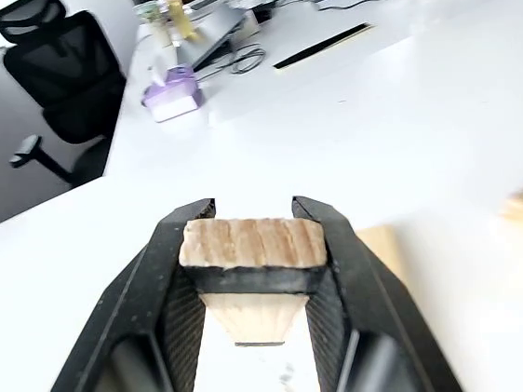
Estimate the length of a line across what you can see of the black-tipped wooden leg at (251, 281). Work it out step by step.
Real size ≈ 2.9 cm
Endpoints: (195, 281), (318, 281)
Size in the image = 318 - 195 = 123 px
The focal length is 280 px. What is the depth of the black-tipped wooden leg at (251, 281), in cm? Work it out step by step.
Distance from the camera = focal length × real size / size in the image = 280 × 2.9 / 123 = 6.6 cm
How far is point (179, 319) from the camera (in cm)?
6.1
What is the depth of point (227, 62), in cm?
71.8
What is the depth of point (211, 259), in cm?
6.3
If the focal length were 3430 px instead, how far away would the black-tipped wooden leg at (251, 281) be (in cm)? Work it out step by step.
Distance from the camera = focal length × real size / size in the image = 3430 × 2.9 / 123 = 80.9 cm
